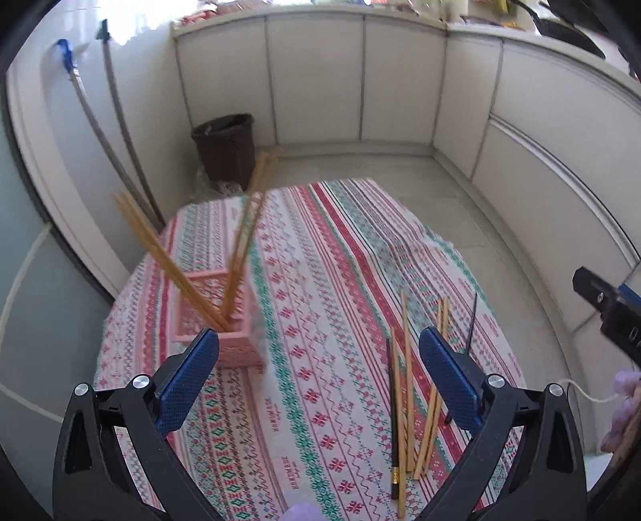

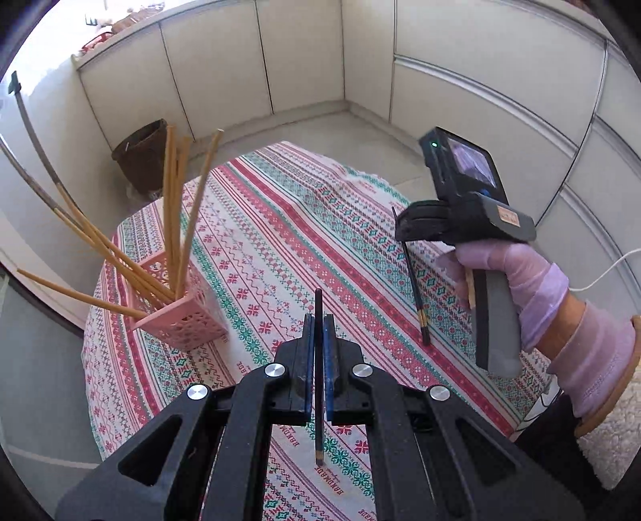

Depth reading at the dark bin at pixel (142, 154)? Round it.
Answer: 65 cm
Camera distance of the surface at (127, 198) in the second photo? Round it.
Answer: 81 cm
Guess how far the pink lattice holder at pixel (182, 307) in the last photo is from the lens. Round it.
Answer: 19 cm
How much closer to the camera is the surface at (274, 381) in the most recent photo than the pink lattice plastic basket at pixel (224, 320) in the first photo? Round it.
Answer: 17 cm
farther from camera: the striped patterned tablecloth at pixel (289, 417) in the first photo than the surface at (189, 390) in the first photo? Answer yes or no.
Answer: yes
